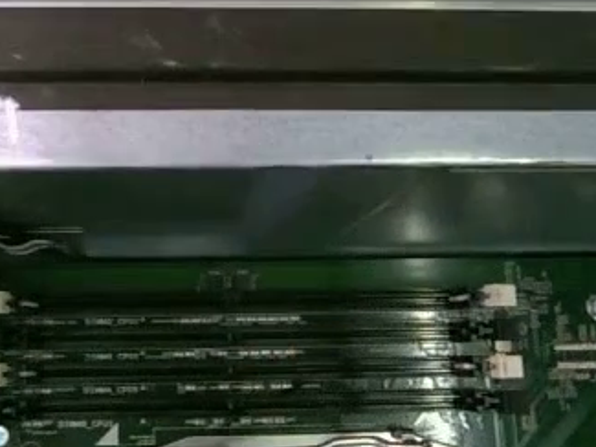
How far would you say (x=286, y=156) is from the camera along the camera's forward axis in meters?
0.08

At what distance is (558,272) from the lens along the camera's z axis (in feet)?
0.82

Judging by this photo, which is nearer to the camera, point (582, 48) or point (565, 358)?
point (582, 48)

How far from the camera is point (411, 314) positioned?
23.5 cm

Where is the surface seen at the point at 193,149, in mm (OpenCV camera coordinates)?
(-12, -8, 80)

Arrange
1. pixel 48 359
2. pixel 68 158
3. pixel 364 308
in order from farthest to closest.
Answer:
1. pixel 364 308
2. pixel 48 359
3. pixel 68 158

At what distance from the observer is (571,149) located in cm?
8.9

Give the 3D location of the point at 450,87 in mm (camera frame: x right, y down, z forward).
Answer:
(17, -16, 87)

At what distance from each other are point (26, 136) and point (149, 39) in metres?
0.02

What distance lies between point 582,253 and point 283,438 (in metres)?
0.11

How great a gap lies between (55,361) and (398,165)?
0.16 meters

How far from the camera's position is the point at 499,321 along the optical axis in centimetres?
22.6

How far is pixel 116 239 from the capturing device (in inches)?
7.88

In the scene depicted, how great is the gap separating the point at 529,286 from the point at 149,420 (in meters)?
0.13

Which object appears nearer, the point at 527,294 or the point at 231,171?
the point at 231,171

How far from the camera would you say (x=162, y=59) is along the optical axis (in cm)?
8.0

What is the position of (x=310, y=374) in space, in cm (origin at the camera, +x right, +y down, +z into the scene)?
(0.3, 4.7, 22.7)

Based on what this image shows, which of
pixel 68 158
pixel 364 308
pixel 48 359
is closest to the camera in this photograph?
pixel 68 158

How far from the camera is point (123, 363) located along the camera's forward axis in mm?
218

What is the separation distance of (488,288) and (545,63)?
14.6 centimetres

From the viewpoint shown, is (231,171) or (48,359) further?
(48,359)

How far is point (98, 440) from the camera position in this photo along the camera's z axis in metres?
0.21
